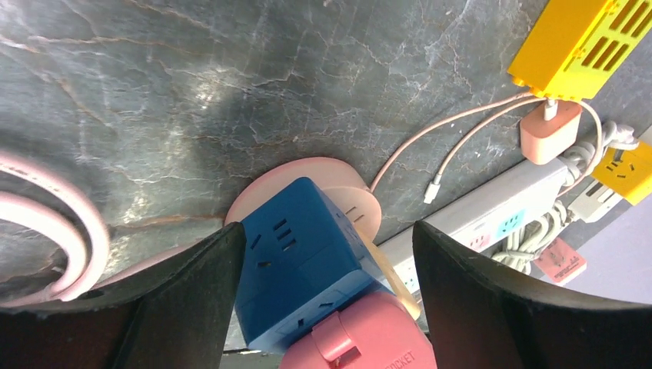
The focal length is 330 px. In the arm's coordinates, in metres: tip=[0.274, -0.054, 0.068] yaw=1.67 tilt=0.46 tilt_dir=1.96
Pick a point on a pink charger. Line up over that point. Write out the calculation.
Pink charger: at (370, 337)
Spot straight below the gripper: (326, 227)
Gap right in the picture ≈ 0.000 m
Gap up in the picture ≈ -0.024 m
Picture right, in the arm's axes = (cos(yaw), sin(yaw)) = (cos(1.67), sin(1.67)) = (-0.099, 0.995)
Picture up, in the arm's axes = (-sin(yaw), cos(yaw)) = (-0.995, -0.099)
Move = gap right · picture right + gap up · picture up = 0.000 · (-0.099, 0.995) + (-0.024) · (-0.995, -0.099) = (0.024, 0.002) m
Goal = tip + move = (0.274, -0.054) + (0.024, 0.002) = (0.298, -0.052) m
Length of the move = √(0.024² + 0.002²) = 0.024 m
Lined up already (within 0.02 m)? 0.024 ≥ 0.02, so no
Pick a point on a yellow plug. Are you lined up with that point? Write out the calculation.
Yellow plug: at (623, 173)
Spot straight below the gripper: (326, 227)
Gap right in the picture ≈ 0.382 m
Gap up in the picture ≈ -0.130 m (measured parallel to the ground, though from here the point appears above the landing spot)
Picture right, in the arm's axes = (cos(yaw), sin(yaw)) = (cos(1.67), sin(1.67)) = (-0.099, 0.995)
Picture up, in the arm's axes = (-sin(yaw), cos(yaw)) = (-0.995, -0.099)
Move = gap right · picture right + gap up · picture up = 0.382 · (-0.099, 0.995) + (-0.130) · (-0.995, -0.099) = (0.092, 0.393) m
Goal = tip + move = (0.274, -0.054) + (0.092, 0.393) = (0.366, 0.339) m
Length of the move = √(0.092² + 0.393²) = 0.404 m
Lined up (within 0.02 m)? 0.404 ≥ 0.02, so no
